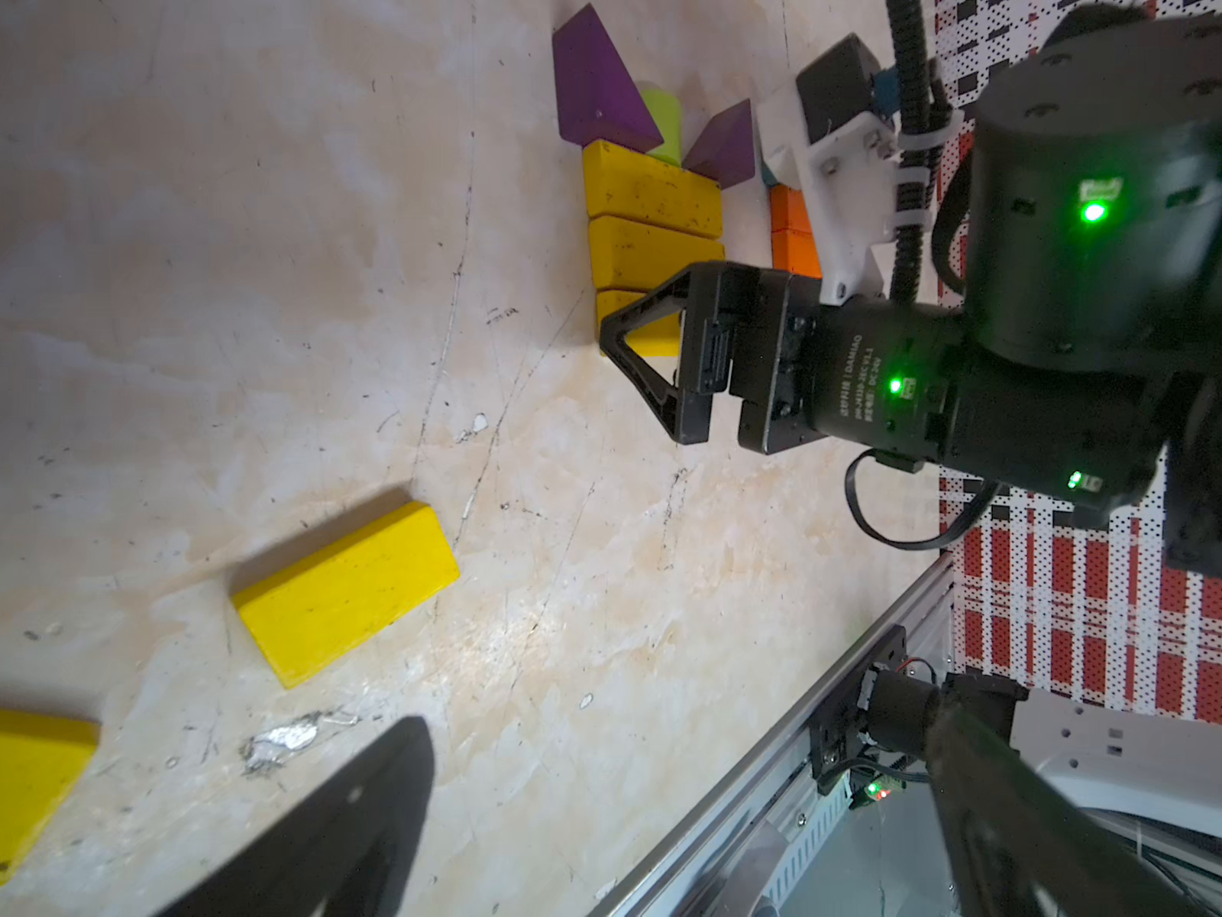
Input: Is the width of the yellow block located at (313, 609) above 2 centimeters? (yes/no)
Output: Yes
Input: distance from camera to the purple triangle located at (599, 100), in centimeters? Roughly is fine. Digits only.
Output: 22
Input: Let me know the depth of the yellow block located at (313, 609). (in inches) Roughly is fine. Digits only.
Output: 6
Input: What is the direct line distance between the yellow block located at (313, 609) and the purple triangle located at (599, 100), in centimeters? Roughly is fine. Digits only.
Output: 21
